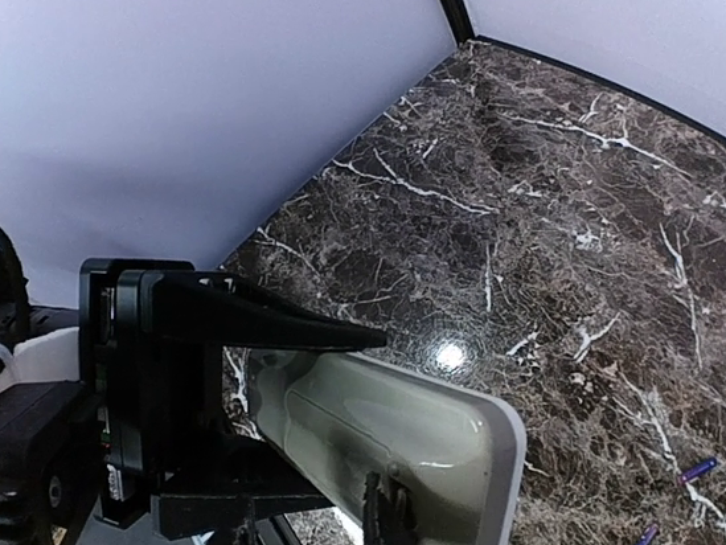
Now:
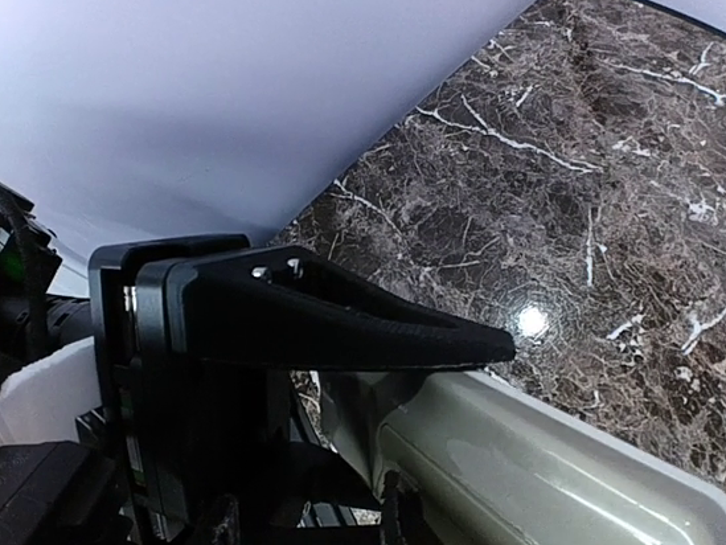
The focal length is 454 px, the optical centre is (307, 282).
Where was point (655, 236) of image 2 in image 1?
[546, 265]
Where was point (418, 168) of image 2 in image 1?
[334, 216]
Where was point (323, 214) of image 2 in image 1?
[248, 260]
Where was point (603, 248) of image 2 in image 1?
[500, 278]
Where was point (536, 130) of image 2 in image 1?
[440, 178]
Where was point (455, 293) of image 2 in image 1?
[370, 324]
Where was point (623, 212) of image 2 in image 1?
[517, 246]
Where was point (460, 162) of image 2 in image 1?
[372, 209]
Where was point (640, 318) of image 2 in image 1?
[535, 335]
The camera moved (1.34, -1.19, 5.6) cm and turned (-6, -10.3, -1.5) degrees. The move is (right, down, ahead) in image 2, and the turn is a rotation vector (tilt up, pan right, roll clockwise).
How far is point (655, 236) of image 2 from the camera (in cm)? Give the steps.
Match in image 1: (546, 265)
Lens distortion: too large to triangulate
Estimated depth ≈ 34.0 cm
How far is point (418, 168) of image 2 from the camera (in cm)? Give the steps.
Match in image 1: (334, 216)
Lens distortion: small
Corrected for the turn = (334, 216) rotated by (6, 10.3, 1.5) degrees = (422, 166)
Disparity in x = 422 - 418 = 4 px, too small to triangulate
Estimated depth ≈ 55.8 cm
